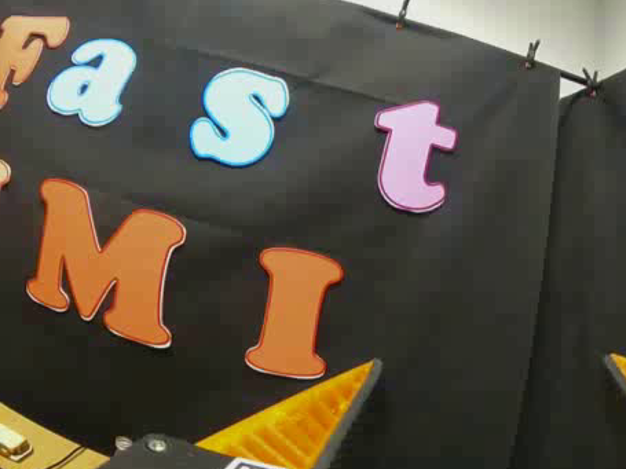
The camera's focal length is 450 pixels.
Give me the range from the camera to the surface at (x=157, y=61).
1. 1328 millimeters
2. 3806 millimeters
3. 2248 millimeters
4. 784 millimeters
4

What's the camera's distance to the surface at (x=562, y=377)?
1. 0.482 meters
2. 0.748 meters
2

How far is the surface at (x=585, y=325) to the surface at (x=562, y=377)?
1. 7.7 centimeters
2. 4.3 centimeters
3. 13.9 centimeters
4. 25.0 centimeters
3

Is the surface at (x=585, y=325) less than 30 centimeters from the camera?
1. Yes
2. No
2

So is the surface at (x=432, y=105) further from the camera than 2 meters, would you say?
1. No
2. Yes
1

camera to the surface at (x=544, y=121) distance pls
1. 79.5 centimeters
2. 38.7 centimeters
1

